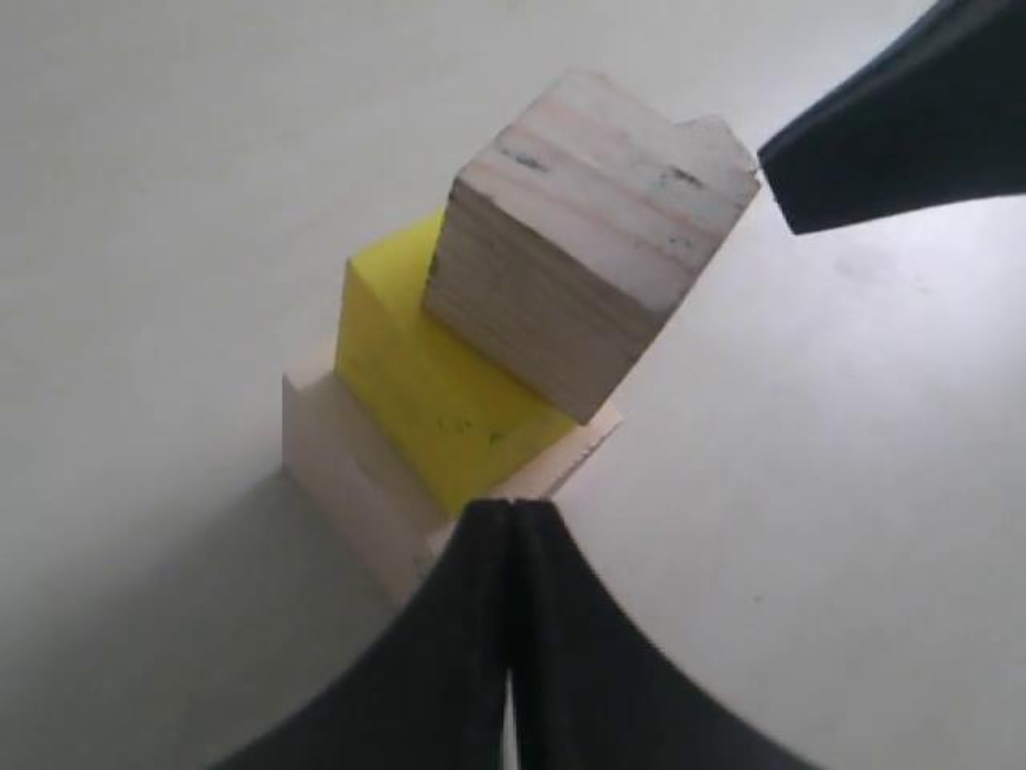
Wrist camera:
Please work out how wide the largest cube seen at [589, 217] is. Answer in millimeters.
Maybe 48 mm.
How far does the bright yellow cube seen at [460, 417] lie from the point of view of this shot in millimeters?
188 mm from the camera.
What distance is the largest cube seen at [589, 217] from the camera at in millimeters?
The camera is 152 mm from the largest cube seen at [589, 217].
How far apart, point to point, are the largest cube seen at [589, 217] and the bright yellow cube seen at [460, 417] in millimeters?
Around 61 mm, point to point.
